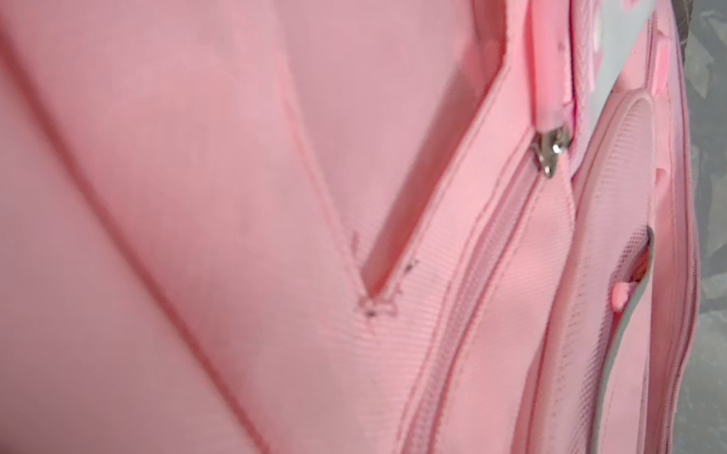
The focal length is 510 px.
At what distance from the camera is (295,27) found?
0.066 meters

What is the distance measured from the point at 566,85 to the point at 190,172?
0.333 feet

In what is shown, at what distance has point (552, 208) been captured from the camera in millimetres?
127

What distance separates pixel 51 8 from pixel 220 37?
15 mm

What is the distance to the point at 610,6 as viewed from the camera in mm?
156

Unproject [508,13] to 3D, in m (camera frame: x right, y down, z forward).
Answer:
(0.028, -0.037, 0.107)

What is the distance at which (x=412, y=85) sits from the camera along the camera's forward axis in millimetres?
87

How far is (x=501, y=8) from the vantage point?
0.106 metres

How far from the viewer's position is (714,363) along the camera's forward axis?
0.527 meters

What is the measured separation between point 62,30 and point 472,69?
7.2cm

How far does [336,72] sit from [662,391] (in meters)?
0.250

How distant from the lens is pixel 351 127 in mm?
76

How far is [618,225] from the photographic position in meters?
0.178

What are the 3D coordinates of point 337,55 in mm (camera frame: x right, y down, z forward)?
(-4, -21, 73)

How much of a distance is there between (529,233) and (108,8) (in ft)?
0.310

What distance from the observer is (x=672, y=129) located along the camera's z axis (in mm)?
253

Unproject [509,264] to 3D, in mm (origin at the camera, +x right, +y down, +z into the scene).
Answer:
(32, 8, 113)
